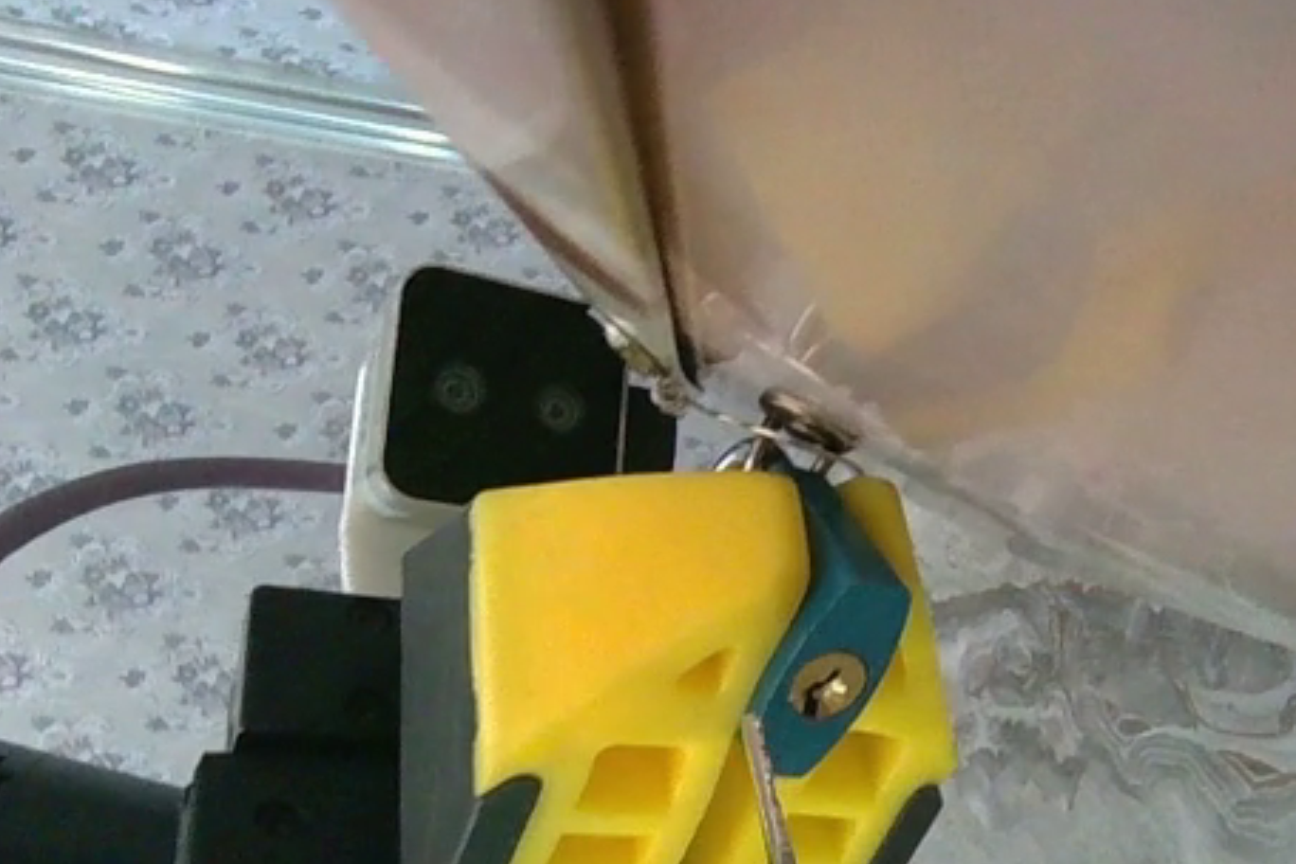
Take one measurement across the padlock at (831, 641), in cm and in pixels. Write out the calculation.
Real size: about 2.8 cm
Edges: (815, 768), (849, 512)
Size in pixels = sqrt((849 - 815)^2 + (768 - 512)^2) = 258 px
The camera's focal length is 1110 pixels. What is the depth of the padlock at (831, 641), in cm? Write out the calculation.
Distance from the camera = focal length * real size / size in pixels = 1110 * 2.8 / 258 = 12.0 cm
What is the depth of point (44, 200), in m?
0.75
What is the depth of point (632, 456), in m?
0.20
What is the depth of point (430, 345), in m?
0.19
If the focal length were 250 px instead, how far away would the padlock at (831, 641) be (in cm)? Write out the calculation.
Distance from the camera = focal length * real size / size in pixels = 250 * 2.8 / 258 = 2.7 cm
